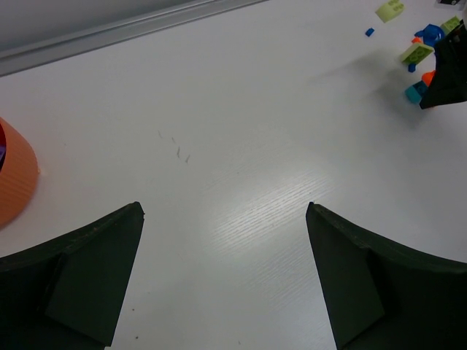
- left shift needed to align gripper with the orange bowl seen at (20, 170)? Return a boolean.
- true
